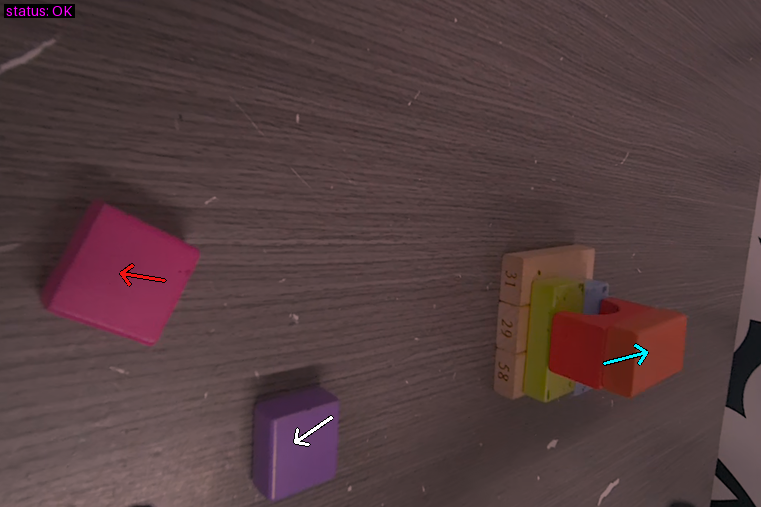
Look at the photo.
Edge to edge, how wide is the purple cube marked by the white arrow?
3.2cm
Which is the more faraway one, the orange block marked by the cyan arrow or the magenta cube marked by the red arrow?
the orange block
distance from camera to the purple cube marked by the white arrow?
18.7cm
